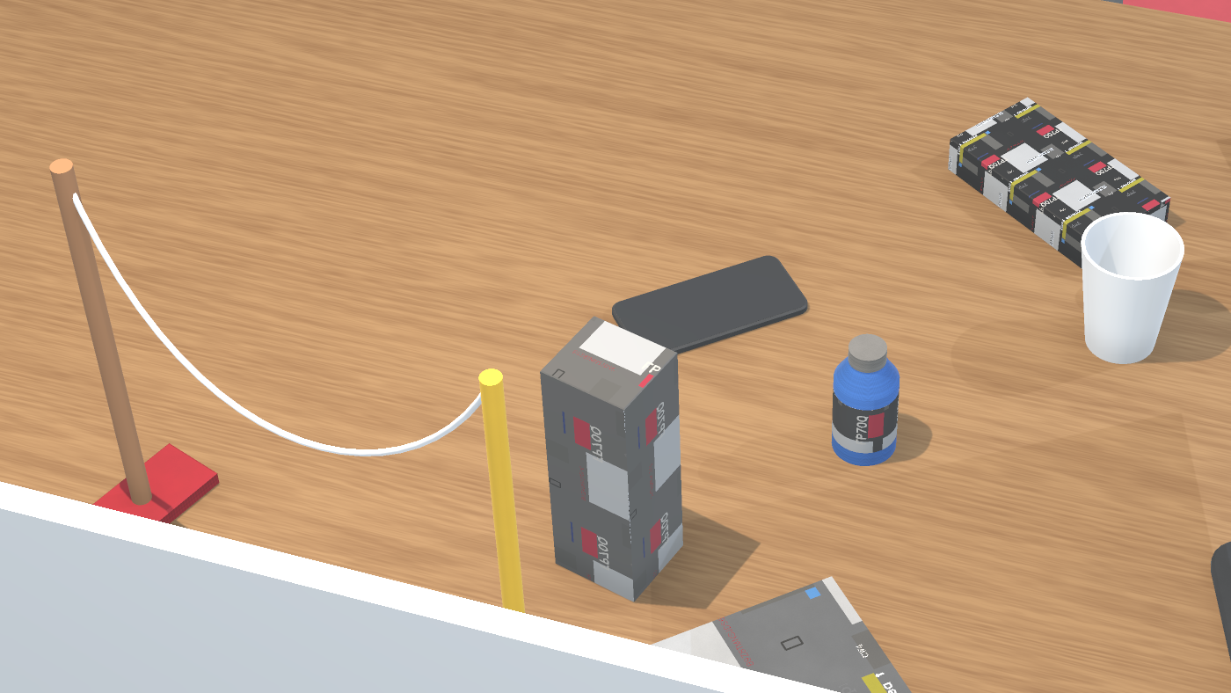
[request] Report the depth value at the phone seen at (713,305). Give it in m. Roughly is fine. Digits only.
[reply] 2.2
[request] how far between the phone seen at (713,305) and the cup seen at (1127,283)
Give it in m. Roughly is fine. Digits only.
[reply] 0.4
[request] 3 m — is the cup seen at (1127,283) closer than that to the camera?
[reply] yep
